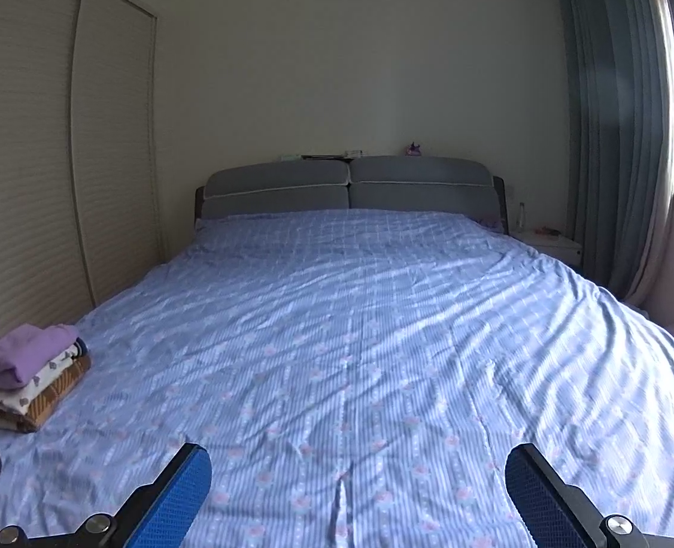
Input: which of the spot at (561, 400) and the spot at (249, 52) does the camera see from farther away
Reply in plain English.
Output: That would be the spot at (249, 52).
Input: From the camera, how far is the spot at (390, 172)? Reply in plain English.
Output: 2.14m or so.
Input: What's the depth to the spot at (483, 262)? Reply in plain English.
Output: The depth is 1.30m.
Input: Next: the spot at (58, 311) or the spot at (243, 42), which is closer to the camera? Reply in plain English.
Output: Pretty sure it's the spot at (58, 311).
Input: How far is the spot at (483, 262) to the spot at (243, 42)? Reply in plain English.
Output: It comes to 2.16m.
